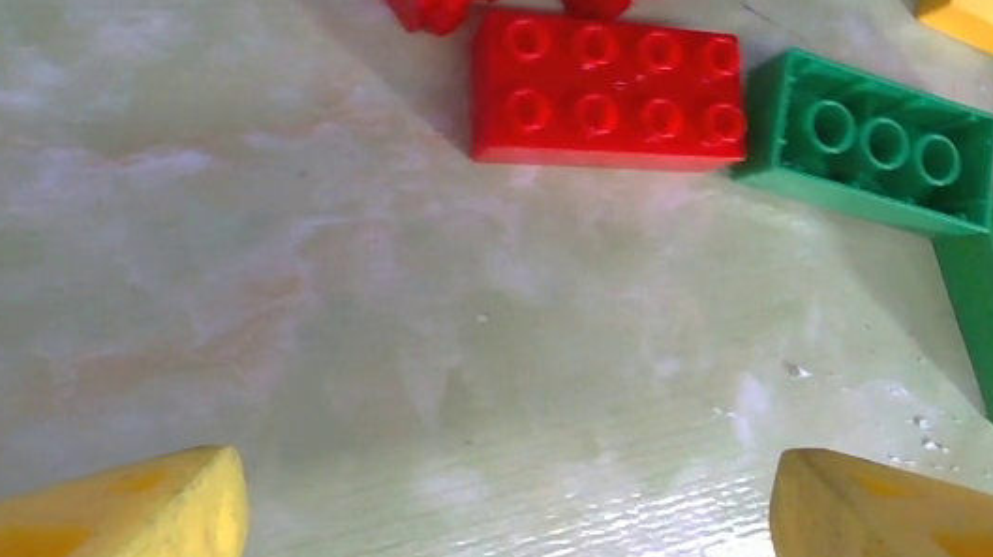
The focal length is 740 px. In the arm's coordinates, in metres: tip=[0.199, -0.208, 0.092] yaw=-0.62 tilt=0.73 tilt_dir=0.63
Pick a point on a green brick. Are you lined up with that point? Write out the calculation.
Green brick: at (866, 141)
Going straight down, the gripper lands at: (417, 394)
Gap right in the image ≈ 0.106 m
Gap up in the image ≈ 0.063 m
Image right, in the arm's axes = (cos(yaw), sin(yaw)) = (cos(-0.62), sin(-0.62)) = (0.814, -0.581)
Image up, in the arm's axes = (-sin(yaw), cos(yaw)) = (0.581, 0.814)
Move = gap right × image right + gap up × image up = 0.106 × (0.814, -0.581) + 0.063 × (0.581, 0.814) = (0.123, -0.010) m
Goal = tip + move = (0.199, -0.208) + (0.123, -0.010) = (0.322, -0.218) m
Distance to move = √(0.123² + (-0.010)²) = 0.123 m
Lined up (within 0.02 m)? 0.123 ≥ 0.02, so no
